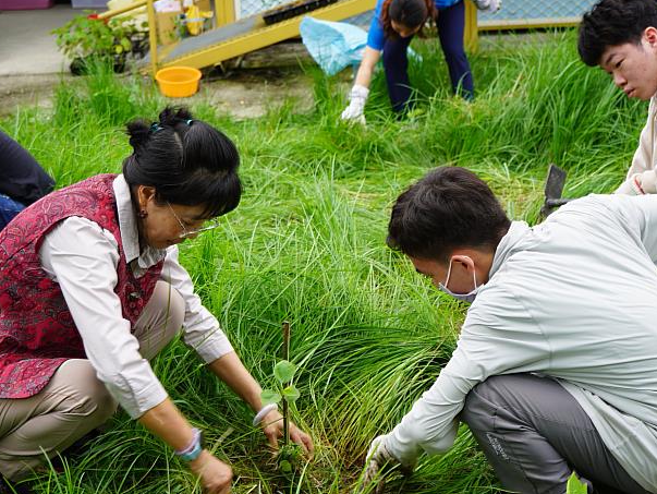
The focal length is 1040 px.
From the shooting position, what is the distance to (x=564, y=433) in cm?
234

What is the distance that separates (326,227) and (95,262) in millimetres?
1632

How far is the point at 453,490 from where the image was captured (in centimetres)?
264

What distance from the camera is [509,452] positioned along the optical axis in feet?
7.70

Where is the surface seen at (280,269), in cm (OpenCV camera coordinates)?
(-16, 8, 346)

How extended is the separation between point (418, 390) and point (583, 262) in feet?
2.79

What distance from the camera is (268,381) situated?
9.97 feet

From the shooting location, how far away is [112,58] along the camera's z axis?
255 inches

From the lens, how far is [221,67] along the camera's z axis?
7404 mm

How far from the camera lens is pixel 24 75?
749 cm

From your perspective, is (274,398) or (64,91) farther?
(64,91)

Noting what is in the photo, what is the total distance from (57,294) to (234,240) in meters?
1.31

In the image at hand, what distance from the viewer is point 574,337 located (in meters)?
2.27

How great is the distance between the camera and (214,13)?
26.8 ft

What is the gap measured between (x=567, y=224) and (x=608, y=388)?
0.38m

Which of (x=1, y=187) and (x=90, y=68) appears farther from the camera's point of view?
(x=90, y=68)

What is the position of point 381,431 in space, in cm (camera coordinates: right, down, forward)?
(15, 52, 291)

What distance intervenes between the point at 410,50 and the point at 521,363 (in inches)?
156

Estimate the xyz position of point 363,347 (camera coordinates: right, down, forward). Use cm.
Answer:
(11, 30, 314)

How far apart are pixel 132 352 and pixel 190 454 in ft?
0.89

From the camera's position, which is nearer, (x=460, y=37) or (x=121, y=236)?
(x=121, y=236)

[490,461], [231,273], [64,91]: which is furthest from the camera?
[64,91]

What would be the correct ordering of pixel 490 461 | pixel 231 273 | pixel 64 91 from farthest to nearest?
1. pixel 64 91
2. pixel 231 273
3. pixel 490 461
